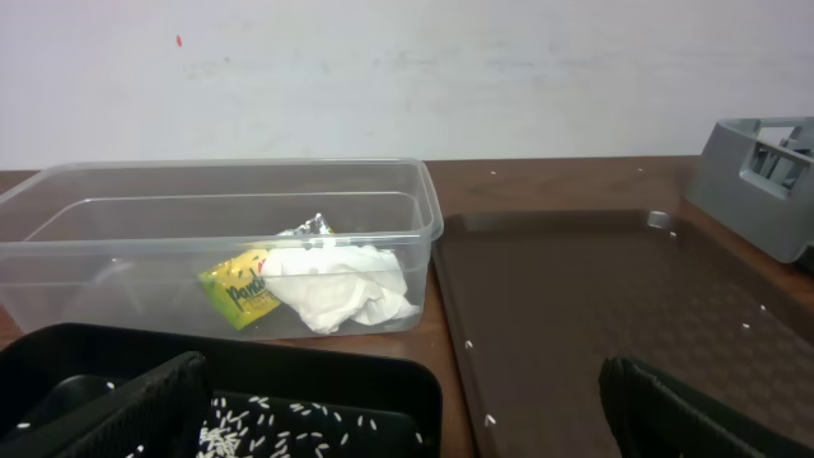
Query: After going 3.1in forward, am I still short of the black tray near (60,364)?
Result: Yes
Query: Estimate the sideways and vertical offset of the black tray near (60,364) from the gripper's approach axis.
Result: It's 23.4cm to the left and 13.0cm down.
